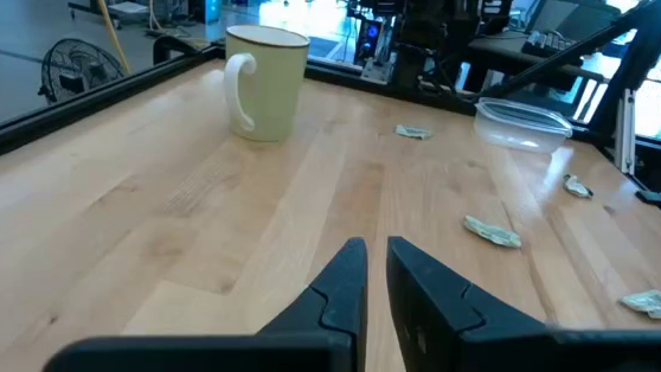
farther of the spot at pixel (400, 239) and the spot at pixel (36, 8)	the spot at pixel (36, 8)
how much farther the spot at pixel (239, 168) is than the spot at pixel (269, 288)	13 centimeters
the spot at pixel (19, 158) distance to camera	35 centimeters
